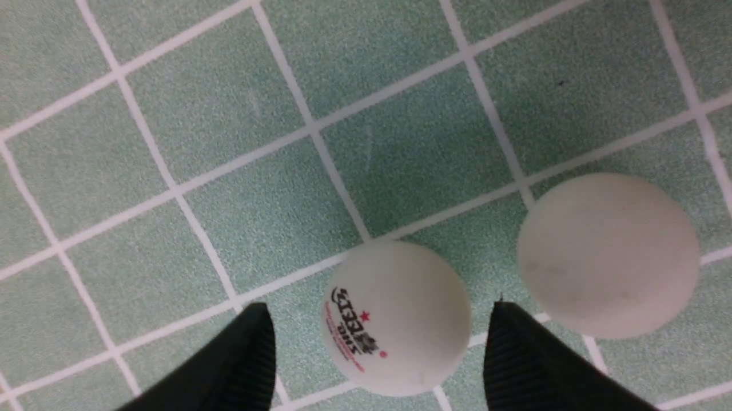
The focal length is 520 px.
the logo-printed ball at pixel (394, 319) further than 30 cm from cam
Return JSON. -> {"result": false}
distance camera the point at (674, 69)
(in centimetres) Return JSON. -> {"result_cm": 13.5}
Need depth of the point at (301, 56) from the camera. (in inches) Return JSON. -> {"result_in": 5.8}
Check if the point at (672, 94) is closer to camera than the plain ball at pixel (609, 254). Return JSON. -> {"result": false}
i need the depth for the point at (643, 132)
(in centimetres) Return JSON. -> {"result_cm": 13.9}
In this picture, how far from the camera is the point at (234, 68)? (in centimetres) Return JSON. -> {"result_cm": 15.1}
